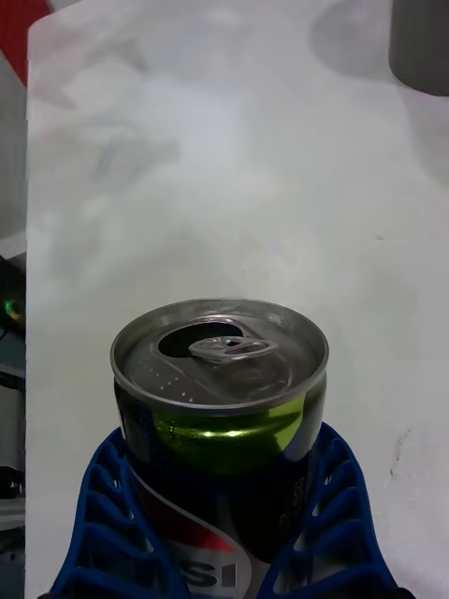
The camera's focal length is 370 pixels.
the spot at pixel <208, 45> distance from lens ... 49.6 cm
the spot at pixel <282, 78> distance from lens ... 41.9 cm
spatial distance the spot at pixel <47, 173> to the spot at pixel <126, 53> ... 24.9 cm
